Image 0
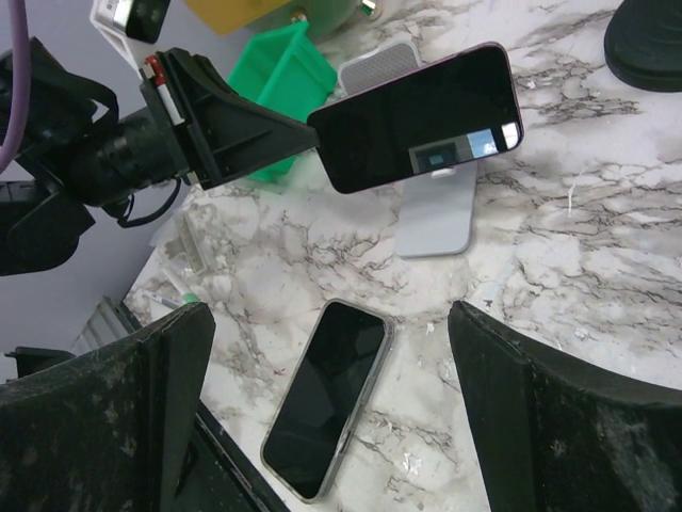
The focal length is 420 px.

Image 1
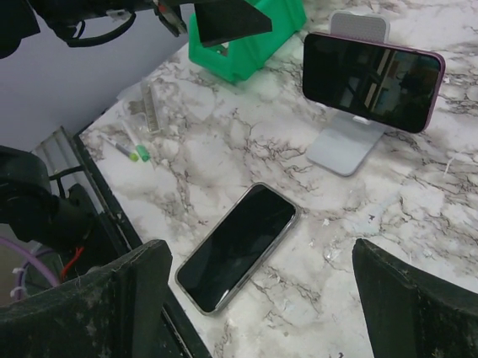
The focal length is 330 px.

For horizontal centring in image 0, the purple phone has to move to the left.
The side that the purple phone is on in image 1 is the right.
